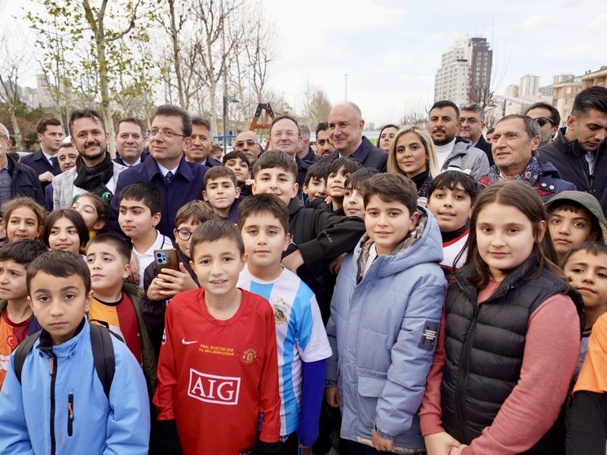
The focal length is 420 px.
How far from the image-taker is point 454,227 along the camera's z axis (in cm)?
292

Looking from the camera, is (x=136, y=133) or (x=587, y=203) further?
(x=136, y=133)

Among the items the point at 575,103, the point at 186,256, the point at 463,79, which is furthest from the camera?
the point at 463,79

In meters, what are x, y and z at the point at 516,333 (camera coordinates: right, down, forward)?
(0.89, 0.45, 1.87)

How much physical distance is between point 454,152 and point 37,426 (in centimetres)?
473

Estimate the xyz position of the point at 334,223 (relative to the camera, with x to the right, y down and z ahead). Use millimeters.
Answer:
(200, -24, 2941)

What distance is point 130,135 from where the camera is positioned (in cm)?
482

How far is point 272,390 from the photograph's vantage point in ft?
7.16

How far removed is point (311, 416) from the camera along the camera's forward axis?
240 centimetres

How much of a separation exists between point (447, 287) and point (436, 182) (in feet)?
3.16

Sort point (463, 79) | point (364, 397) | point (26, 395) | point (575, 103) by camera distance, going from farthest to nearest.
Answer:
point (463, 79)
point (575, 103)
point (364, 397)
point (26, 395)

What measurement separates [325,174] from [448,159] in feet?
6.13

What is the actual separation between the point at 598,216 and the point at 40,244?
3.44 metres

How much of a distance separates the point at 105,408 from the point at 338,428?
2.10 metres

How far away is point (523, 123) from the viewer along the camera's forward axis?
3921 mm

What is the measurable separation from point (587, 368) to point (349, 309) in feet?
3.66

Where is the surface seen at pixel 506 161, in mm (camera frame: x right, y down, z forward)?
(1748, -563, 3932)

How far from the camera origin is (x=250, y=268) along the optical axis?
2.57 metres

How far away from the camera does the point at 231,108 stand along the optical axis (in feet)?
109

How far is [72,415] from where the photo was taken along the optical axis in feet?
5.91

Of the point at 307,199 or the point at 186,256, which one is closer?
the point at 186,256

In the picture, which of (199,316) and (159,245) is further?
(159,245)

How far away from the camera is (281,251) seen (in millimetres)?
2572
